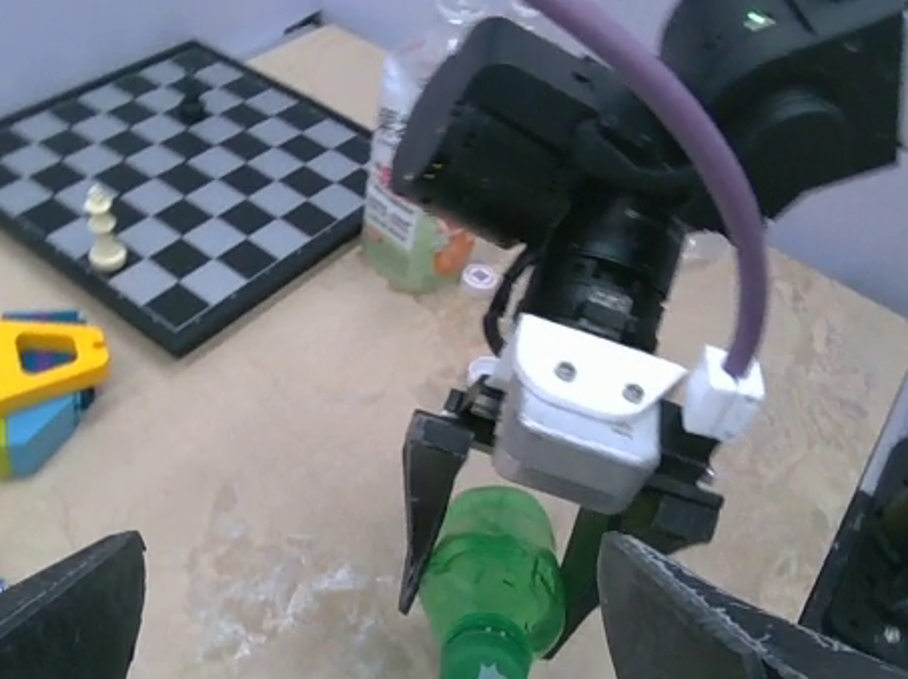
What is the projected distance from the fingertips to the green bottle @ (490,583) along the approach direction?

about 7.4 cm

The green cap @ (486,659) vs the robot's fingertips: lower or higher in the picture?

lower

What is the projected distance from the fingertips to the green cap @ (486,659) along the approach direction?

about 3.4 cm

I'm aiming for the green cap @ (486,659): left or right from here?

right

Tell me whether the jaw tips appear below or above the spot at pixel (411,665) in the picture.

above

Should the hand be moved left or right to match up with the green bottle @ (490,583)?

right

